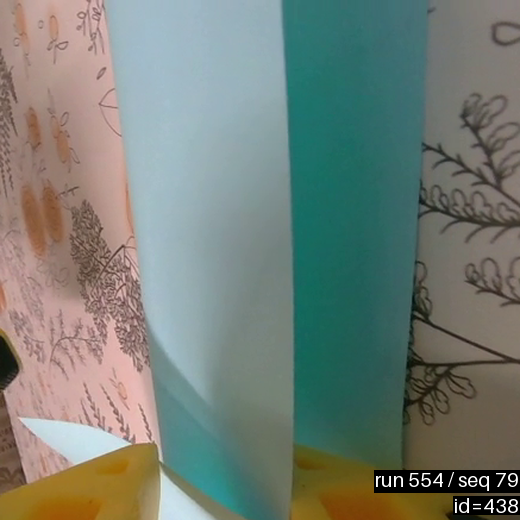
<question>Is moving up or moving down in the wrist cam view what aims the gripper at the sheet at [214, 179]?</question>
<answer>Up.</answer>
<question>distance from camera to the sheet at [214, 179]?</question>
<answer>Around 0.063 m.</answer>
